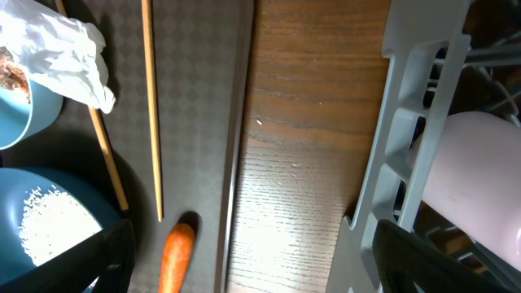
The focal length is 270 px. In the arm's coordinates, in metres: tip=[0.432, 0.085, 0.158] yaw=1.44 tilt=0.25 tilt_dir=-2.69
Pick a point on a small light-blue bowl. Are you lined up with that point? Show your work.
Small light-blue bowl: at (17, 117)
Where the gripper would land: (283, 143)
Offset right in the picture ≈ -0.292 m
Offset up in the picture ≈ 0.022 m
Picture right, in the arm's axes = (cos(yaw), sin(yaw)) = (cos(1.44), sin(1.44)) = (0.130, 0.991)
Picture up, in the arm's axes = (-sin(yaw), cos(yaw)) = (-0.991, 0.130)
Move = offset right · picture right + offset up · picture up = -0.292 · (0.130, 0.991) + 0.022 · (-0.991, 0.130) = (-0.060, -0.287) m
New position = tip + move = (0.432, 0.085) + (-0.060, -0.287) = (0.372, -0.202) m
Distance to move = √((-0.060)² + (-0.287)²) = 0.293 m
Lined up (within 0.02 m)? 0.293 ≥ 0.02, so no
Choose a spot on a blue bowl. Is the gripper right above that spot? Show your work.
Blue bowl: at (20, 180)
Where the gripper would land: (283, 143)
Offset right in the picture ≈ -0.290 m
Offset up in the picture ≈ -0.047 m
Picture right, in the arm's axes = (cos(yaw), sin(yaw)) = (cos(1.44), sin(1.44)) = (0.130, 0.991)
Picture up, in the arm's axes = (-sin(yaw), cos(yaw)) = (-0.991, 0.130)
Move = offset right · picture right + offset up · picture up = -0.290 · (0.130, 0.991) + (-0.047) · (-0.991, 0.130) = (0.009, -0.293) m
New position = tip + move = (0.432, 0.085) + (0.009, -0.293) = (0.441, -0.208) m
Distance to move = √(0.009² + (-0.293)²) = 0.293 m
Lined up (within 0.02 m)? 0.293 ≥ 0.02, so no
